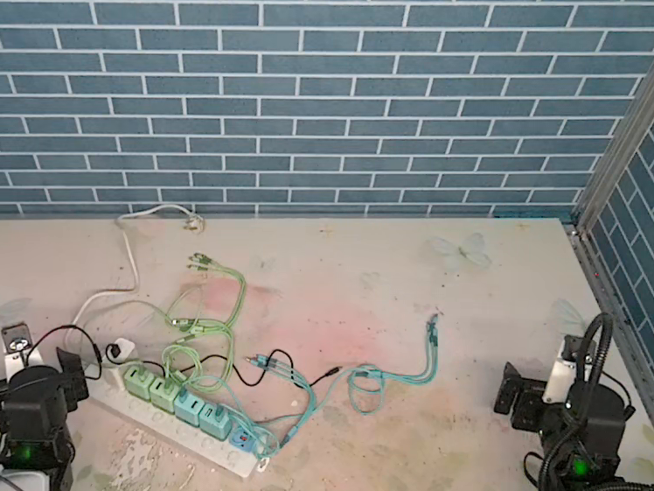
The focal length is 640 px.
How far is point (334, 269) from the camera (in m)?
1.169
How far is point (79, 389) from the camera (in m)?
0.882
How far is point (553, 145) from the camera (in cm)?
115.4
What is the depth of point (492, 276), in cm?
116.6
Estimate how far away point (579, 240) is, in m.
1.256
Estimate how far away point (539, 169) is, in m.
1.204
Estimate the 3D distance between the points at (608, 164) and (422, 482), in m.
0.686
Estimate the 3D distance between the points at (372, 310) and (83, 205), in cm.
59.6
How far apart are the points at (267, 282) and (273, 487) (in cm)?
38.0
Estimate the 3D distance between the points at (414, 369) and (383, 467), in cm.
17.8
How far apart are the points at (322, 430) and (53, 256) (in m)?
0.588
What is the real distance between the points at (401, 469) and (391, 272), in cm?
37.6
